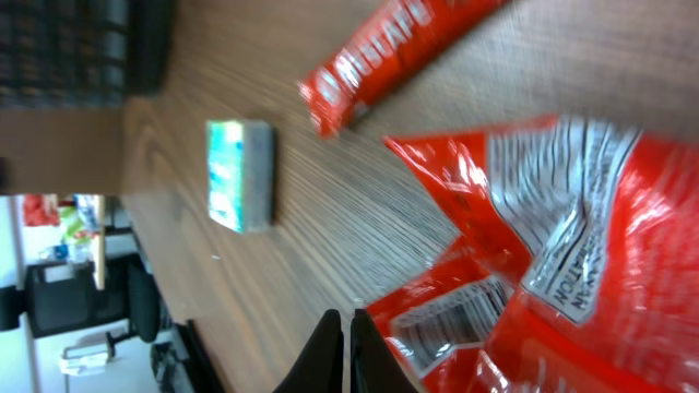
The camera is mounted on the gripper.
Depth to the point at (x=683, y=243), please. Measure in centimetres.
The camera is 7.4 centimetres from the point at (x=683, y=243).
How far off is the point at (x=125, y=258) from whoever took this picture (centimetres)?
Around 221.5 centimetres.
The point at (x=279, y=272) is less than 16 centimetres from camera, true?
No
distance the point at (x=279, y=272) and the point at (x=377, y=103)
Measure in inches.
Around 5.5 inches, point to point.
